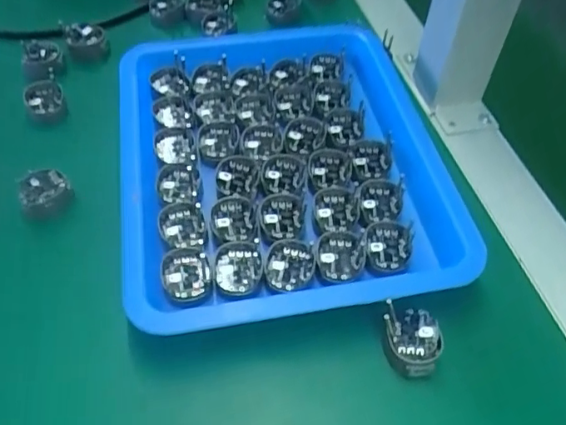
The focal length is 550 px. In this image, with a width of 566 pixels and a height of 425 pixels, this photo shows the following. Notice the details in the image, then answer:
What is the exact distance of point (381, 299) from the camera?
0.829 feet

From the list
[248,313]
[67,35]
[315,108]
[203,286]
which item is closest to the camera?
[248,313]

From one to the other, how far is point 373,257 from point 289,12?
9.47 inches

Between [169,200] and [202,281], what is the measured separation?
56mm

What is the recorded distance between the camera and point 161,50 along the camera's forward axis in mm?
366

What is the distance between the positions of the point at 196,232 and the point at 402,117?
136mm

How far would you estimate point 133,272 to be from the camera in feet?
0.856

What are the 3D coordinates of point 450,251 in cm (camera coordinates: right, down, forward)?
(8.2, 1.9, 27.2)

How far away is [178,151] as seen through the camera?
0.330 metres

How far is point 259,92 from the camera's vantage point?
1.183ft

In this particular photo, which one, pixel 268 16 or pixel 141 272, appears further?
pixel 268 16

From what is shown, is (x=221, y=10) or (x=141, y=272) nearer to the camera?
(x=141, y=272)

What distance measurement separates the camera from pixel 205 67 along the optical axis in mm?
374

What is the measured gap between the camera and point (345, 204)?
305 mm

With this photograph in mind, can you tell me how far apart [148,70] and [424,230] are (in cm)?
20.8

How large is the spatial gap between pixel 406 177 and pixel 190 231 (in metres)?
0.119

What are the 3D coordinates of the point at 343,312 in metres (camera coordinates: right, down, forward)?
(0.028, 0.045, 0.253)

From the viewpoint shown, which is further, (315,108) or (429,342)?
(315,108)

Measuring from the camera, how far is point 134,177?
307mm

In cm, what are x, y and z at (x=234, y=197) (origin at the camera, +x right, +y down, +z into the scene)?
(-2.7, -0.8, 30.2)

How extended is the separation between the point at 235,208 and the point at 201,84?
11.8 centimetres

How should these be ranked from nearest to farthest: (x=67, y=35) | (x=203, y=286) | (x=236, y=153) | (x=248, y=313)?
(x=248, y=313)
(x=203, y=286)
(x=236, y=153)
(x=67, y=35)

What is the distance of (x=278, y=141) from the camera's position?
330 mm
